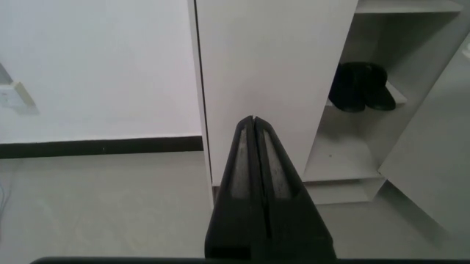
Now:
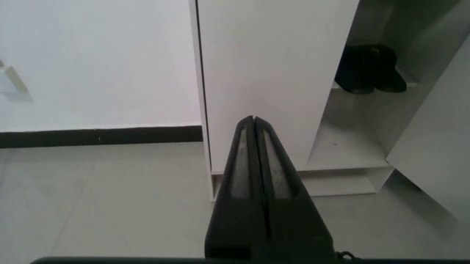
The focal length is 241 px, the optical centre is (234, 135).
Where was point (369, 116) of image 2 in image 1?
[363, 128]
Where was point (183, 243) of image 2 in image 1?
[185, 252]
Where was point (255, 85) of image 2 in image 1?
[253, 106]
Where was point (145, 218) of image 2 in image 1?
[148, 227]
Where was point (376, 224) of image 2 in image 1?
[369, 231]
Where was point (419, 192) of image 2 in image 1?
[411, 200]
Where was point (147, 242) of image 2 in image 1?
[150, 250]
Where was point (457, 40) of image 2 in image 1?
[440, 63]
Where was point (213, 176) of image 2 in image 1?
[213, 187]
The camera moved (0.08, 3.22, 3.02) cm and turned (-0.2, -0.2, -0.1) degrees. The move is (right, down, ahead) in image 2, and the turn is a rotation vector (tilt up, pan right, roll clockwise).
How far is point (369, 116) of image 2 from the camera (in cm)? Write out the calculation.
Match in image 1: (363, 128)
Lens distortion: small
Corrected for the turn = (363, 128) rotated by (0.2, 0.2, 0.1) degrees = (364, 127)
Shift in y = 127 - 116 = 11 px
Pixels from centre = 127 - 135 = -8 px
Depth = (focal length * move down - pixels from centre * move ahead) / shift = (241 * 3.22 - (-8) * 3.02) / 11 = (776.02 - (-24.16)) / 11 = 800.18 / 11 = 72.7 cm
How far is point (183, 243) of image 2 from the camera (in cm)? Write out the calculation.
Match in image 1: (185, 252)
Lens distortion: small
Corrected for the turn = (185, 252) rotated by (0.2, 0.2, 0.1) degrees = (186, 251)
Shift in y = 251 - 243 = 8 px, too small to triangulate
Depth ≈ 61.6 cm
